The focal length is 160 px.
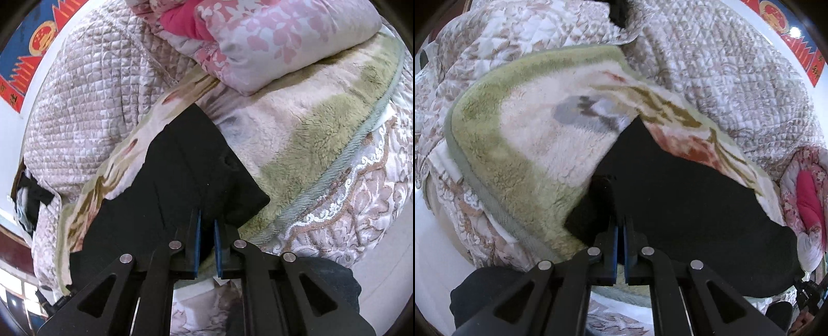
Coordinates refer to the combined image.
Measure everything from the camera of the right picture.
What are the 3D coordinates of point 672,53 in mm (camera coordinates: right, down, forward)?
(160, -371, 349)

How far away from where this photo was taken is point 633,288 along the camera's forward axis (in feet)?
0.342

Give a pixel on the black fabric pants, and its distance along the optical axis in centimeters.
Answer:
(686, 202), 17.4 centimeters

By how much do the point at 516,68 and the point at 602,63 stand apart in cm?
20.7

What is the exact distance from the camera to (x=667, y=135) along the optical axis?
0.267 m

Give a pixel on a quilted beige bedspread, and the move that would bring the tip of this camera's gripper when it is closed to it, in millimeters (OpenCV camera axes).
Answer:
(725,78), offset (344, -357, 224)

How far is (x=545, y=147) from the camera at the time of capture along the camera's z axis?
0.131 meters

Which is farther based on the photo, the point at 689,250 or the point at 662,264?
the point at 689,250

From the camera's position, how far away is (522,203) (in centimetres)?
10.0

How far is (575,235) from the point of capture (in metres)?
0.101

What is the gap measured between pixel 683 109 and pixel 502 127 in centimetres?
38.7

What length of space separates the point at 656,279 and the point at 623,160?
4.54 inches

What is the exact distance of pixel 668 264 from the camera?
2.50 inches

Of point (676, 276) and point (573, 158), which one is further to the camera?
point (573, 158)

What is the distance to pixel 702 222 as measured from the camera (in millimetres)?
167

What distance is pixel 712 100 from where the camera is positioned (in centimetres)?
39.8

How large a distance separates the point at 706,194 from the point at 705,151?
11.3cm

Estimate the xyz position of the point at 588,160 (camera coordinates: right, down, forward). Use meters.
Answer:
(-0.026, -0.015, 0.134)
